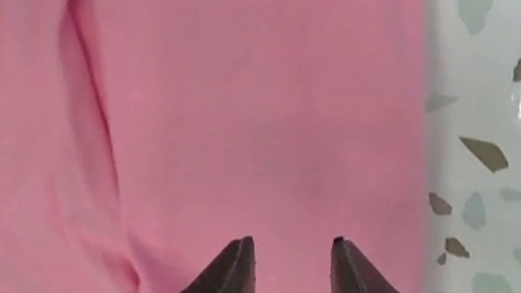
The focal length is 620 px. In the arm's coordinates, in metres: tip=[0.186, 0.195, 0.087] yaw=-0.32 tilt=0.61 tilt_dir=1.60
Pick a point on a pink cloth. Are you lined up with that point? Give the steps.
Pink cloth: at (130, 19)
Where the gripper would land if lowered vertically: (342, 167)
Gap right in the picture ~ -0.076 m
Gap up in the picture ~ 0.052 m
Picture right, in the arm's axes = (cos(yaw), sin(yaw)) = (cos(-0.32), sin(-0.32)) = (0.949, -0.315)
Picture up, in the arm's axes = (-sin(yaw), cos(yaw)) = (0.315, 0.949)
Move = gap right * picture right + gap up * picture up = -0.076 * (0.949, -0.315) + 0.052 * (0.315, 0.949) = (-0.056, 0.073) m
Goal = tip + move = (0.186, 0.195) + (-0.056, 0.073) = (0.130, 0.268) m
Length of the move = sqrt((-0.056)**2 + 0.073**2) = 0.092 m
Lined up (within 0.02 m)? 0.092 >= 0.02, so no
